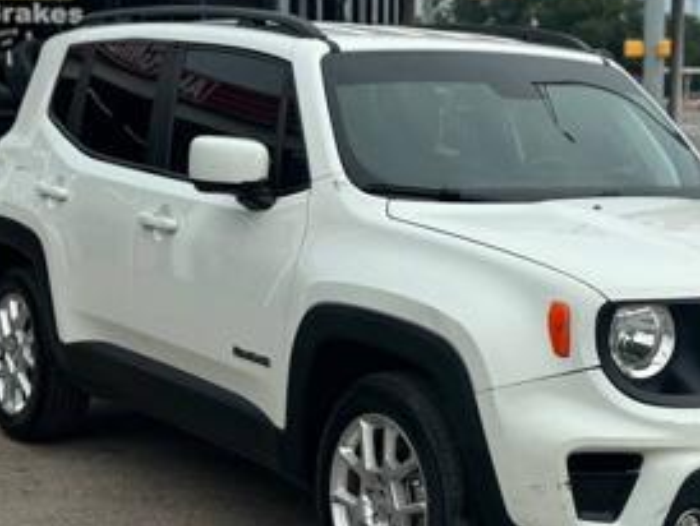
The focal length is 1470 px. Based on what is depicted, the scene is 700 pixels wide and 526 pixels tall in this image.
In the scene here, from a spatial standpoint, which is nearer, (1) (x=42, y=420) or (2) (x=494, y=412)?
(2) (x=494, y=412)

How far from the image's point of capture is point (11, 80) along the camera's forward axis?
12.8 m

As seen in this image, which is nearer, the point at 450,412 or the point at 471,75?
the point at 450,412

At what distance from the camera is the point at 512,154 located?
5025 millimetres

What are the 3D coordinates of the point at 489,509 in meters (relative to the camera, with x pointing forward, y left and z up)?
(4.05, -0.38, -0.68)

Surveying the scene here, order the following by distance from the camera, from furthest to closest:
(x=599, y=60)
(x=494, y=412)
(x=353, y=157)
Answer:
(x=599, y=60)
(x=353, y=157)
(x=494, y=412)

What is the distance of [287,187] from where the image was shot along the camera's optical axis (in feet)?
16.2

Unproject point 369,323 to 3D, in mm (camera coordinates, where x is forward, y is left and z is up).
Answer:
(4395, -59, -178)

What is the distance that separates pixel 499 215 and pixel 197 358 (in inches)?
56.0

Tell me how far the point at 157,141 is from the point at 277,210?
0.99m

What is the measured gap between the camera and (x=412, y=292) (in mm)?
4249

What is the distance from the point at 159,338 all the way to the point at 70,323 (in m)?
0.77

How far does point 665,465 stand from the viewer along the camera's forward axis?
382 cm

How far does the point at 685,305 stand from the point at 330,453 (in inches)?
52.3

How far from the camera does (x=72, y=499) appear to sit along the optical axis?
588 cm

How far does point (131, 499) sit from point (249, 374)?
110 cm

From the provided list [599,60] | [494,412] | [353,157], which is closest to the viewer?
[494,412]

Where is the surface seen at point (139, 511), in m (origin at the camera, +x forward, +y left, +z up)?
(5.70, 0.79, -0.94)

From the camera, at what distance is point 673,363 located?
12.7ft

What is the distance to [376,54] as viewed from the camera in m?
5.18

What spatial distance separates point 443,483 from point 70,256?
2.54 metres

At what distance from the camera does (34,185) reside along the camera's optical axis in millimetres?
6505

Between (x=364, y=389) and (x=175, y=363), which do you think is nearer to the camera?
(x=364, y=389)
